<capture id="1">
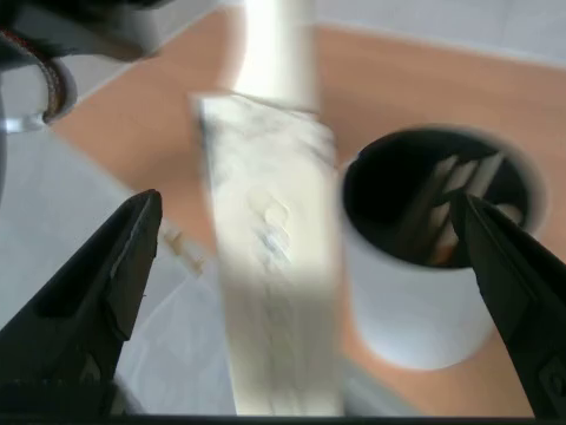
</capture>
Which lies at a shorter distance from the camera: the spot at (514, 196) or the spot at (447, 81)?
the spot at (514, 196)
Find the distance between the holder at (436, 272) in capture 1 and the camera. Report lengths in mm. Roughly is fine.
259 mm
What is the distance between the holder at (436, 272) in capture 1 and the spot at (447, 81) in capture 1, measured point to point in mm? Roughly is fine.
551 mm
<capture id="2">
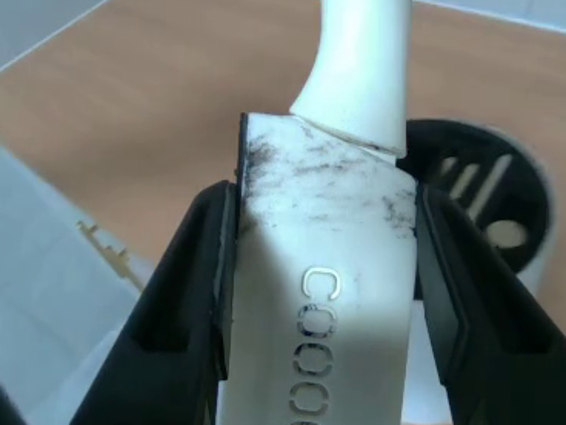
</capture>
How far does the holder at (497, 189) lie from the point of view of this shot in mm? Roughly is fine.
314 mm
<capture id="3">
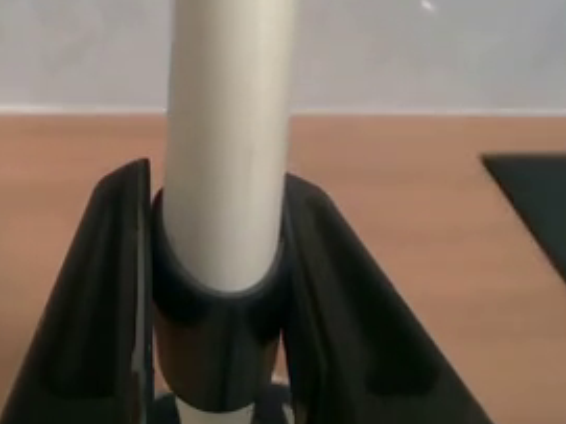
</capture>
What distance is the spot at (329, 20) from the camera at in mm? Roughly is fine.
642 mm
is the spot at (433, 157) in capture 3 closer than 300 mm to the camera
nope
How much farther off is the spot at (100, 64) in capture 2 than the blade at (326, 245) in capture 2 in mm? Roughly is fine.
868 mm
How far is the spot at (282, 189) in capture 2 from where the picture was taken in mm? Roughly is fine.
134 mm
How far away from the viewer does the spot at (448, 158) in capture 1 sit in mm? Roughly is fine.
324 mm
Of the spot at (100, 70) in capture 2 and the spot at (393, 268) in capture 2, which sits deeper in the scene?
the spot at (100, 70) in capture 2
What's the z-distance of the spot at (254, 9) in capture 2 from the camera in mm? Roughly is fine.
981 mm
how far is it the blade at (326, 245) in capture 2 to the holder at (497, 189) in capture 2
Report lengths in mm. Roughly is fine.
221 mm
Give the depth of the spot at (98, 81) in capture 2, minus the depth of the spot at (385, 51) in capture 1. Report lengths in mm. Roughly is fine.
177 mm
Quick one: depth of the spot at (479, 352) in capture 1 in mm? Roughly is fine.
400 mm
